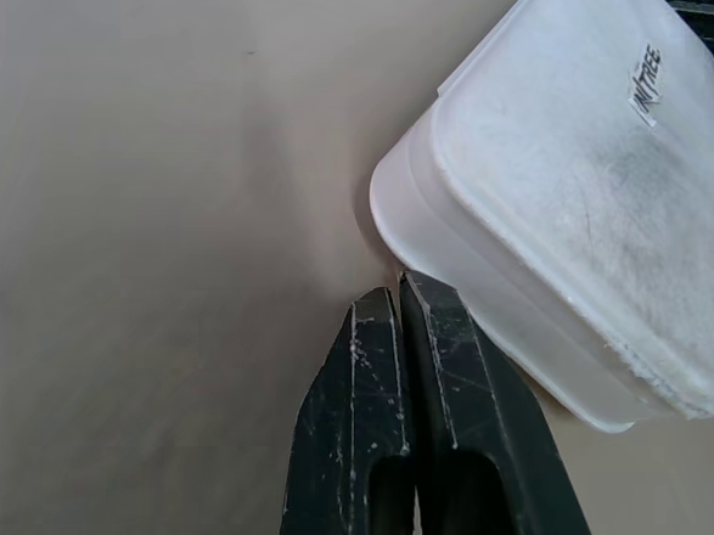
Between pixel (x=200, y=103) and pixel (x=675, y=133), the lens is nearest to pixel (x=200, y=103).
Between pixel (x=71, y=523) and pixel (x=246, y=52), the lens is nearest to pixel (x=71, y=523).
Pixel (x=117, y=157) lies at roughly 9.5 cm from the camera.
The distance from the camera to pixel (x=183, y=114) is 10.5 cm.
